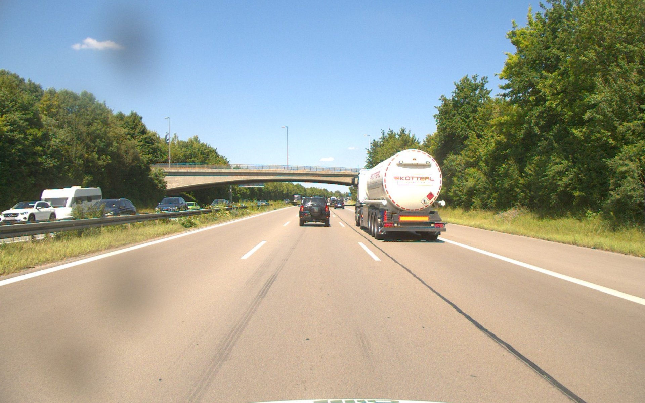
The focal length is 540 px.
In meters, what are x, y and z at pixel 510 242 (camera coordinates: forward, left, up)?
(20.15, -6.79, -1.57)

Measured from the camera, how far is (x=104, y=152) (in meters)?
72.3

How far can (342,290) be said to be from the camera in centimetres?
904

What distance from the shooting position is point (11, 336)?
594 cm

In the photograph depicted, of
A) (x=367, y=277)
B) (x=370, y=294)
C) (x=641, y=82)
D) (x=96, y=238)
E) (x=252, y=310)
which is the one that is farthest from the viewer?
(x=641, y=82)

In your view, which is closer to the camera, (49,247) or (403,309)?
(403,309)

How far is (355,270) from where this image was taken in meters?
11.7

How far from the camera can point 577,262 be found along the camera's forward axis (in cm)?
1386

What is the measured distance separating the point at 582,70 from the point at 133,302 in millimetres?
29991

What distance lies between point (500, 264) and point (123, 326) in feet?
31.3

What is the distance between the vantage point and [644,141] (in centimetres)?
2356

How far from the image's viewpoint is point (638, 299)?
872cm

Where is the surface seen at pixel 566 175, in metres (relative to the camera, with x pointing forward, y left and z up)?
(30.29, -13.33, 1.22)

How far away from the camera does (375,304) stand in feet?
26.1

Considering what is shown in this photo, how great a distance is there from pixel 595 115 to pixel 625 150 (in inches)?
137

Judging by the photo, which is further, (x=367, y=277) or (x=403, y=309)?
(x=367, y=277)

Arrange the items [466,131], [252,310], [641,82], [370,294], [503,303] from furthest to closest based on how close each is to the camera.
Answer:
[466,131]
[641,82]
[370,294]
[503,303]
[252,310]

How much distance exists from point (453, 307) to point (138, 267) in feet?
23.5

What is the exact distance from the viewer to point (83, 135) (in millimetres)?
65363

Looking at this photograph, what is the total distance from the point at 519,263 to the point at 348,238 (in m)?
8.92

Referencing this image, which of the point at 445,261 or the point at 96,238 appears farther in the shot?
the point at 96,238

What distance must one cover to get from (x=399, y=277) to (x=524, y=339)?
467 centimetres

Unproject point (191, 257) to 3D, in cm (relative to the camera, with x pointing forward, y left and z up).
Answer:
(1413, 356, -146)
